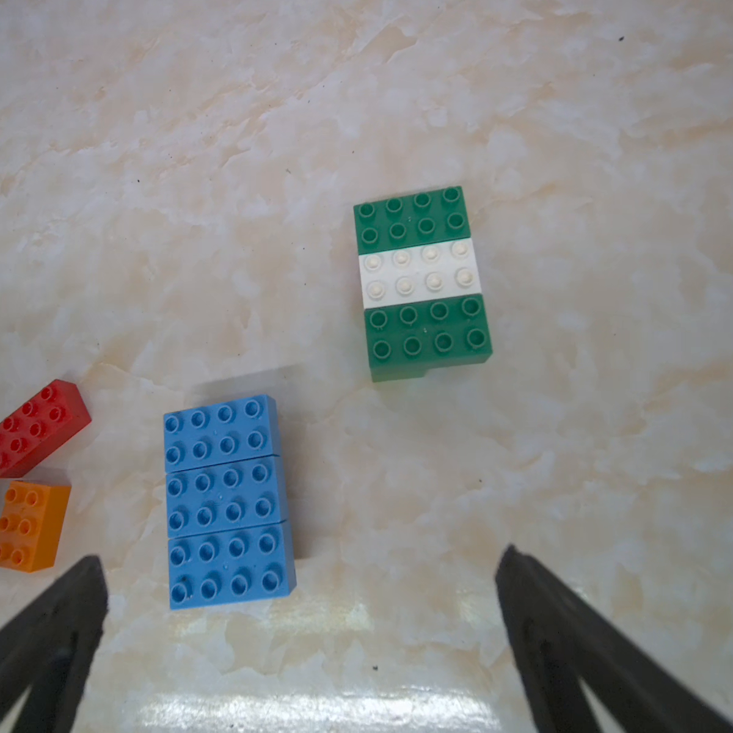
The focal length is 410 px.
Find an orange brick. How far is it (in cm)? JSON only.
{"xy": [24, 551], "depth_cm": 25.4}
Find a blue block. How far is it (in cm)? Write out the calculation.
Position in the image: (236, 566)
Endpoints: (169, 573), (292, 558)
Size in pixels = √((292 − 169)² + (573 − 558)²) = 124 px
Real size ≈ 6.7 cm
Distance = focal length × real size ÷ size in pixels = 410 × 6.7 ÷ 124 = 22.2 cm
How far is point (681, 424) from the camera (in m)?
0.224
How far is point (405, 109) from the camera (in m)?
0.316
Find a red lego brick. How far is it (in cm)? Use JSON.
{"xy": [44, 423], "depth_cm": 28.0}
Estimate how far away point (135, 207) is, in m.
0.342
